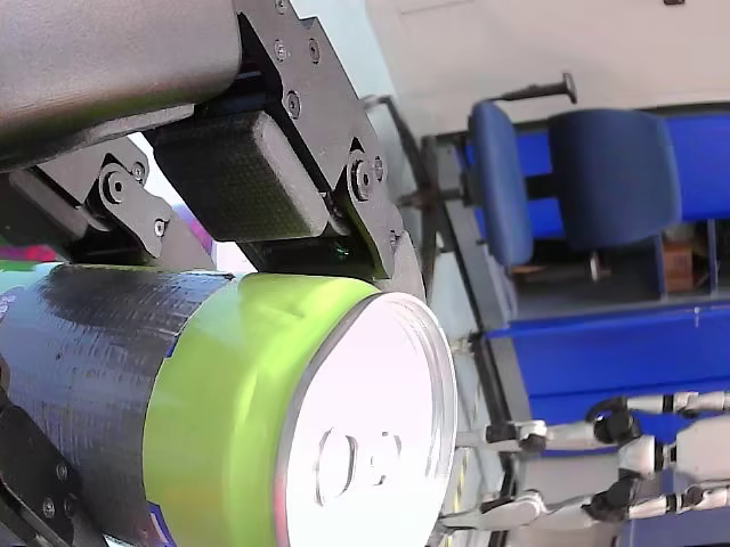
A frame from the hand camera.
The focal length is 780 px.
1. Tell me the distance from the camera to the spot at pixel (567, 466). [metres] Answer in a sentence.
It's roughly 3.45 m from the lens.
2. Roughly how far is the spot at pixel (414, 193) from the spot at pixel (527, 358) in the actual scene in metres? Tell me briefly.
Roughly 1.28 m.
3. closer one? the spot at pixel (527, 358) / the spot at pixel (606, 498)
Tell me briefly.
Looks like the spot at pixel (606, 498).
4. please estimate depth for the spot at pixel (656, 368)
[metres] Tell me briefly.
Looks like 3.02 m.
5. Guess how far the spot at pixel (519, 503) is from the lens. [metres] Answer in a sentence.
That's 2.25 m.
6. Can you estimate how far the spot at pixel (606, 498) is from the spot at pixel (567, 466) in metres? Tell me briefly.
Approximately 1.43 m.
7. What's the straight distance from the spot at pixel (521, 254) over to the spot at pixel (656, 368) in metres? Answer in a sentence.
That's roughly 1.35 m.
